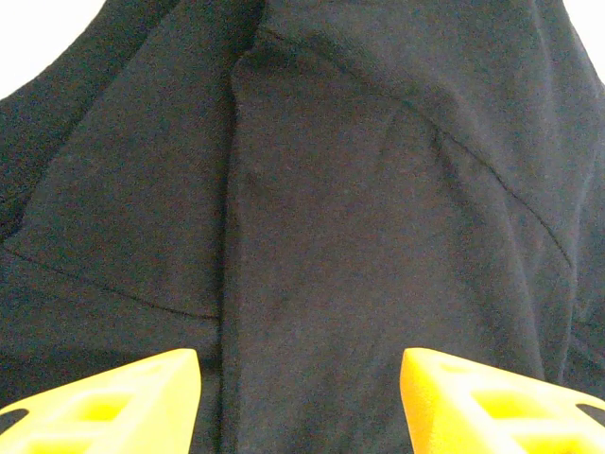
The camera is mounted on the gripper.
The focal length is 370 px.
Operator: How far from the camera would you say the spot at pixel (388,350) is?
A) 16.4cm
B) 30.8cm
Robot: A) 16.4cm
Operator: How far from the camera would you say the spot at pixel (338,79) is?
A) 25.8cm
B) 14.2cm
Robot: B) 14.2cm
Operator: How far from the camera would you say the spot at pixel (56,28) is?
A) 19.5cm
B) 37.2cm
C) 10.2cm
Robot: C) 10.2cm
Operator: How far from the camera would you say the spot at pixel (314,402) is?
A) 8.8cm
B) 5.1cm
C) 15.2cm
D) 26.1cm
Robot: C) 15.2cm
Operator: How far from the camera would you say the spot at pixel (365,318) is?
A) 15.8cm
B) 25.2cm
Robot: A) 15.8cm
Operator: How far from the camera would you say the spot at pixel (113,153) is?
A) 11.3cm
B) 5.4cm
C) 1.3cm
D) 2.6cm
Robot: A) 11.3cm
